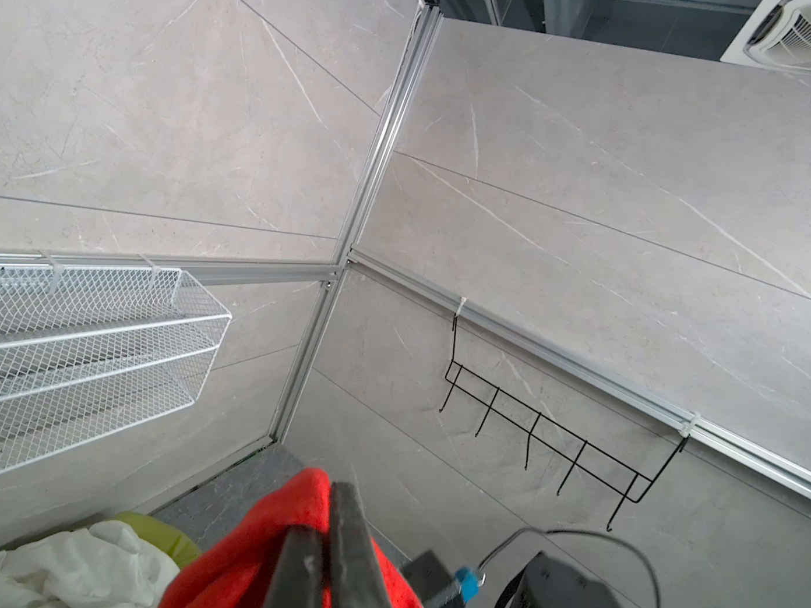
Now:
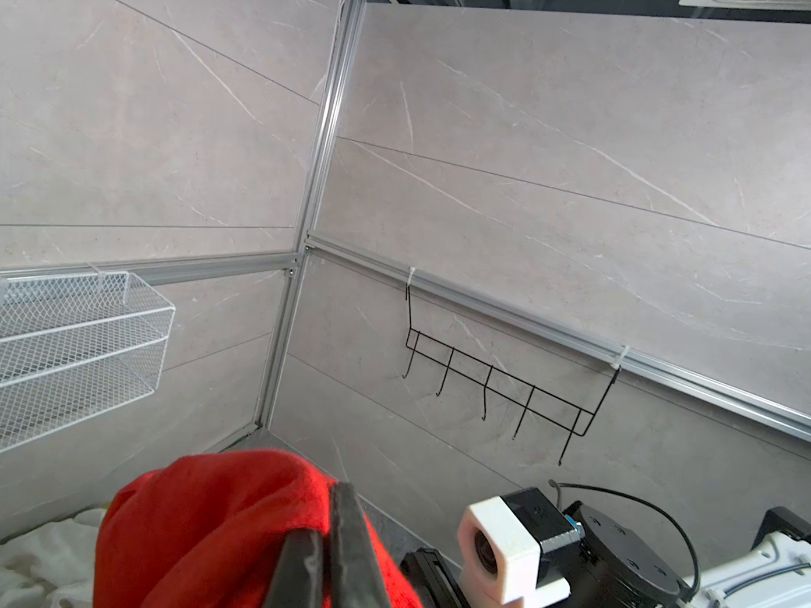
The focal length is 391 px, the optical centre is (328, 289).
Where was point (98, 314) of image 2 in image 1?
[144, 311]
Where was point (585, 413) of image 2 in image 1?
[642, 479]
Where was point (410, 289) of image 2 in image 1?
[457, 320]
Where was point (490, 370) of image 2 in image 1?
[537, 416]
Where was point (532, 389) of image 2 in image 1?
[584, 444]
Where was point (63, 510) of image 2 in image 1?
[72, 515]
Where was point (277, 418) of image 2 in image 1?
[293, 434]
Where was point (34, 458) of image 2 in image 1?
[54, 458]
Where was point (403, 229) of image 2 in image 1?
[456, 256]
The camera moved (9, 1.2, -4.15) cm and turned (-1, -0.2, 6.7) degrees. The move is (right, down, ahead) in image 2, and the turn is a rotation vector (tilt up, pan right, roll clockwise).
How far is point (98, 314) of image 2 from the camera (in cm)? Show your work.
In image 1: (144, 311)
Lens distortion: small
Without the rotation = (144, 311) rotated by (1, 0.2, -6.7) degrees = (149, 325)
Shift in x = 149 - 98 = 51 px
Pixels from centre = 149 - 328 = -179 px
Depth = (focal length * move right - pixels from centre * move ahead) / shift = (391 * 9 - (-179) * (-4.15)) / 51 = (3519 - 742.85) / 51 = 2776.15 / 51 = 54.4 cm
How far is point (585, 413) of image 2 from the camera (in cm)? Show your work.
In image 1: (642, 479)
Lens distortion: small, but non-square pixels can throw off triangulation
Estimated depth ≈ 67.3 cm
